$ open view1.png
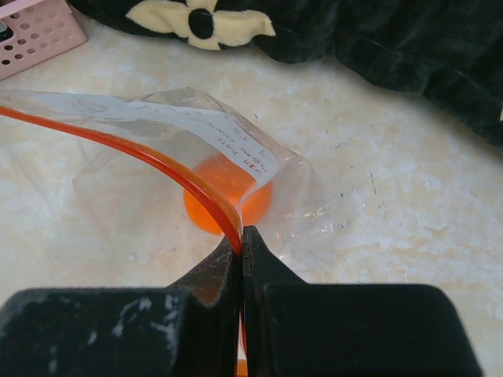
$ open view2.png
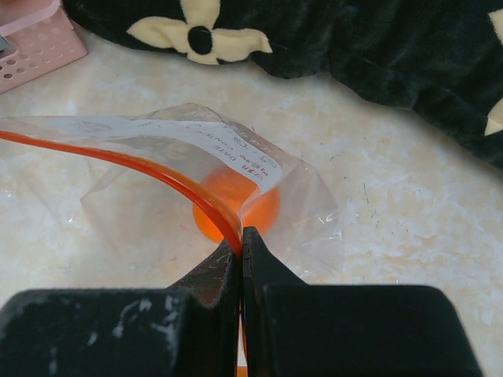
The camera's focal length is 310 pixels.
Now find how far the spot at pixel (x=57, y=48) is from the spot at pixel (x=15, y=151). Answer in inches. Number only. 5.0
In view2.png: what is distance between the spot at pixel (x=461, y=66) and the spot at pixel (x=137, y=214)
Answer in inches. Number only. 14.0
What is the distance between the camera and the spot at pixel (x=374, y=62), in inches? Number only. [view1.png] 12.1
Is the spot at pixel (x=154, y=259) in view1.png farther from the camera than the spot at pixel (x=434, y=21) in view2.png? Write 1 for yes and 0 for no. 1
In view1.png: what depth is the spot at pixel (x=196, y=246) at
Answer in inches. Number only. 12.7
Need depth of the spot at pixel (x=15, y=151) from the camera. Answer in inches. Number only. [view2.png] 13.7
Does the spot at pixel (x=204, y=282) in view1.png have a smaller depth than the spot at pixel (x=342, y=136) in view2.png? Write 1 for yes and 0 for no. 1
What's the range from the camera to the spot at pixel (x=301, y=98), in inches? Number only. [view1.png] 14.3
